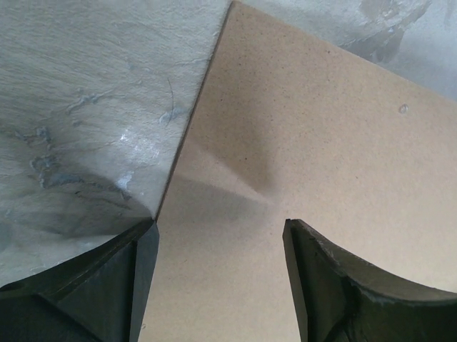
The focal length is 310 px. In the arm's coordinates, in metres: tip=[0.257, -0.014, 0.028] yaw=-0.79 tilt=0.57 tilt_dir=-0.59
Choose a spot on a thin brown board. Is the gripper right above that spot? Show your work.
Thin brown board: pixel (325, 144)
Spot straight below the gripper: (209, 207)
Error right in the picture ≈ 0.068 m
Error up in the picture ≈ 0.020 m
Picture right, in the arm's axes = (cos(yaw), sin(yaw)) = (cos(-0.79), sin(-0.79)) = (0.704, -0.710)
Picture up, in the arm's axes = (-sin(yaw), cos(yaw)) = (0.710, 0.704)
Move = error right × picture right + error up × picture up = 0.068 × (0.704, -0.710) + 0.020 × (0.710, 0.704) = (0.062, -0.034) m
New position = tip + move = (0.257, -0.014) + (0.062, -0.034) = (0.319, -0.048) m
Distance to move = √(0.062² + (-0.034)²) = 0.071 m
Lined up (within 0.02 m)? 0.071 ≥ 0.02, so no
